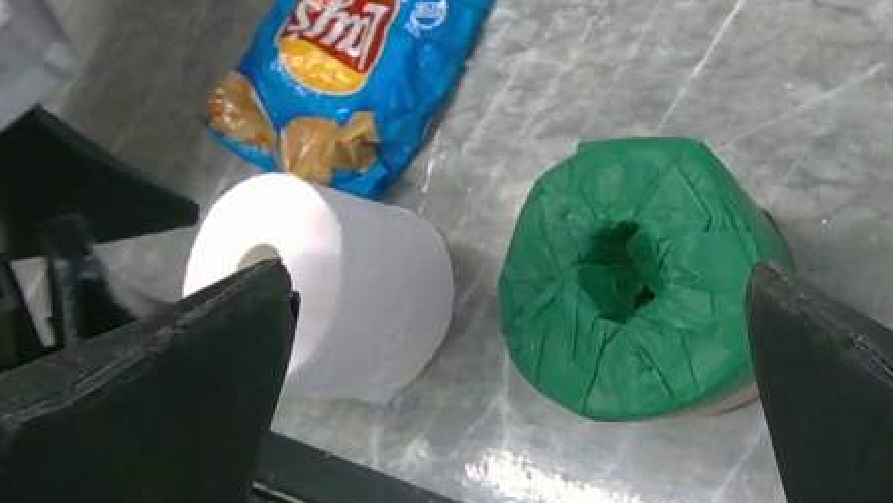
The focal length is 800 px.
Input: Excluding the object nearer the right edge of the view, which one remains, the green roll at pixel (639,239) or the white paper towel roll at pixel (370,267)?
Output: The white paper towel roll
Input: If the image is turned a quarter turn clockwise, does the white paper towel roll at pixel (370,267) end up higher or lower than the green roll at pixel (639,239)?
Output: Higher
